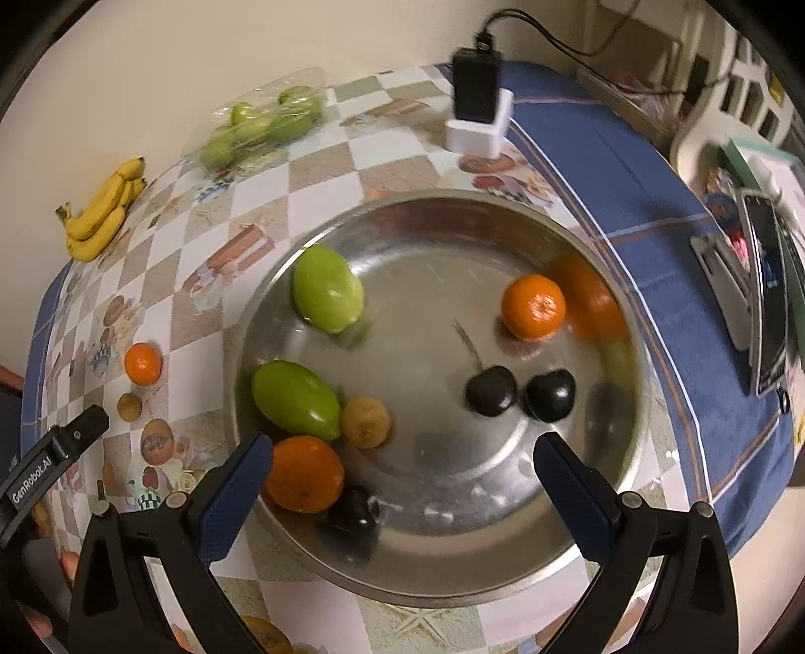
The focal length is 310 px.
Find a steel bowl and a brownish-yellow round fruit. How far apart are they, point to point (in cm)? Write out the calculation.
Steel bowl: at (468, 529), depth: about 14.4 cm
Brownish-yellow round fruit: at (365, 416), depth: about 15.2 cm
Gap across the image: about 8.4 cm
Depth gap = 15.2 - 14.4 = 0.8 cm
Distance = sqrt(gap across the image^2 + depth gap^2) = sqrt(8.4^2 + 0.8^2) = 8.4 cm
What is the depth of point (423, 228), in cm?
19.4
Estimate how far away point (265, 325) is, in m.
0.178
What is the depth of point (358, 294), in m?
0.177
